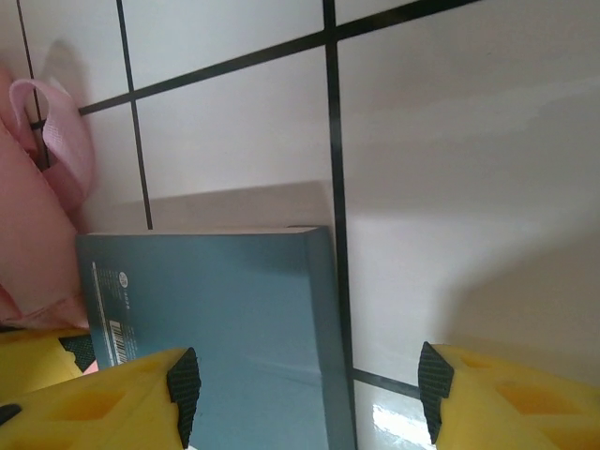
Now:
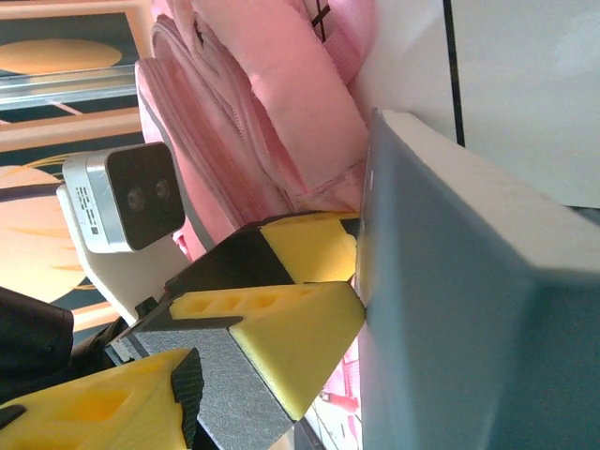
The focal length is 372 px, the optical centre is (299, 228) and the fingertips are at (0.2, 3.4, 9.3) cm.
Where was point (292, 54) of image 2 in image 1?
[8, 191]
